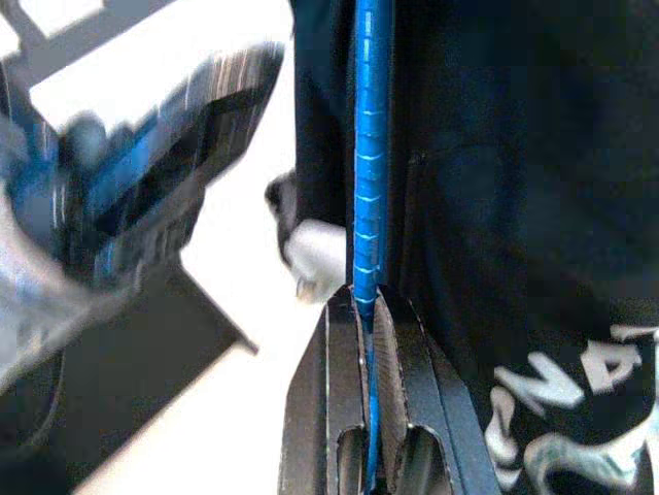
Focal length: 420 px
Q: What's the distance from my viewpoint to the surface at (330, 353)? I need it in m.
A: The surface at (330, 353) sits about 0.077 m away.
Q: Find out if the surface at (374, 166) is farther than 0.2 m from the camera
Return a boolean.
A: false
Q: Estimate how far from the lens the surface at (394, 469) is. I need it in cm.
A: Somewhere near 6.6 cm.
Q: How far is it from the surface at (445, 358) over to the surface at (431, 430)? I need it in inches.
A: roughly 0.6 in
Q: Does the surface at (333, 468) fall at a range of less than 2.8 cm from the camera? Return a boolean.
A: false
